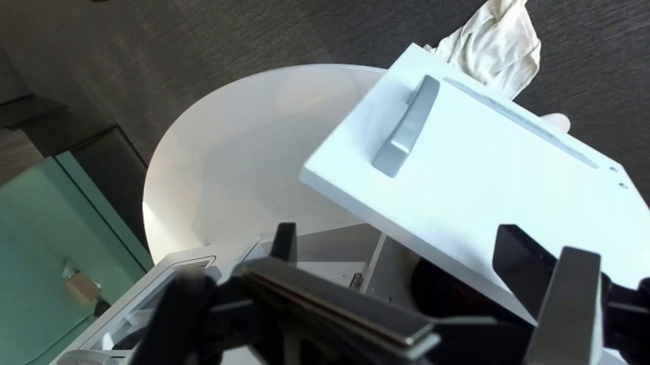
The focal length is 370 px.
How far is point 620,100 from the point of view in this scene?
1.062 m

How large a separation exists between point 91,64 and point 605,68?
79.87 inches

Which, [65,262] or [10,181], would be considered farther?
[65,262]

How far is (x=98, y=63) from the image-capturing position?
1.739 m

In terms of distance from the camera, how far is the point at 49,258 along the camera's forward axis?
2095 mm

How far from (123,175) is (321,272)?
6.747 ft

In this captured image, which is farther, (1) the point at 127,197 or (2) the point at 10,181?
(1) the point at 127,197

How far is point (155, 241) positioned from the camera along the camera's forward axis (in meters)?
0.902

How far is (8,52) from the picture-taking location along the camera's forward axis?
1.935 m

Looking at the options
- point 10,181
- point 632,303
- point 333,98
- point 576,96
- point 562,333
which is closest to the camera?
point 562,333

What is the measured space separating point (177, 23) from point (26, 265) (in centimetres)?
158.3

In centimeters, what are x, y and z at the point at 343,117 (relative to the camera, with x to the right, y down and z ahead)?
(2.5, -10.0, 55.7)

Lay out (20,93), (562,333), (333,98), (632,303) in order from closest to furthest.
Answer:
(562,333)
(632,303)
(333,98)
(20,93)

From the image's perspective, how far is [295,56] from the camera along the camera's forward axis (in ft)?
4.426

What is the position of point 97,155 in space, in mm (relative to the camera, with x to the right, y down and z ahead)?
(-1298, -161, 2110)

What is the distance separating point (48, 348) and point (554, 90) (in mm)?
2602

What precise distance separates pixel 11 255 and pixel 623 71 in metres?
2.746

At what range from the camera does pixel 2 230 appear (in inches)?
77.66

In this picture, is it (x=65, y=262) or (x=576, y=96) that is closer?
(x=576, y=96)

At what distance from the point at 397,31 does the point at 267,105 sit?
758mm

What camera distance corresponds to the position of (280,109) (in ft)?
1.929

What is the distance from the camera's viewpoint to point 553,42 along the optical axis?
1.046m

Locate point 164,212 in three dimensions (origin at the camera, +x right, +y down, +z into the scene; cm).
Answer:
(-36.1, 6.2, 83.0)
